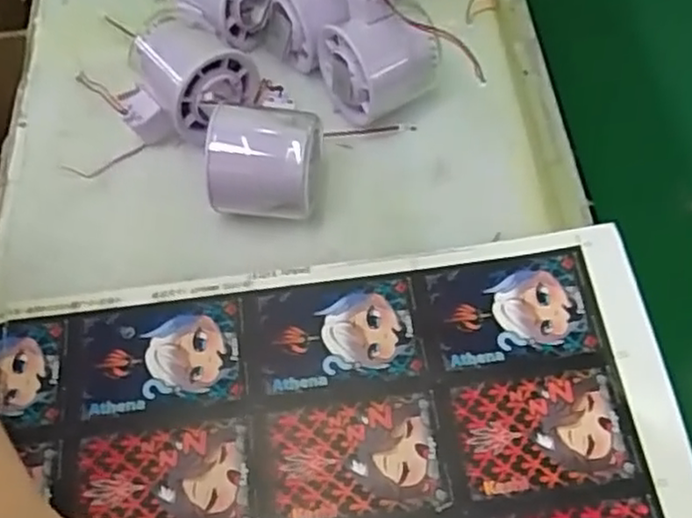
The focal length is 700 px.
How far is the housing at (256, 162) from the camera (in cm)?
38.9
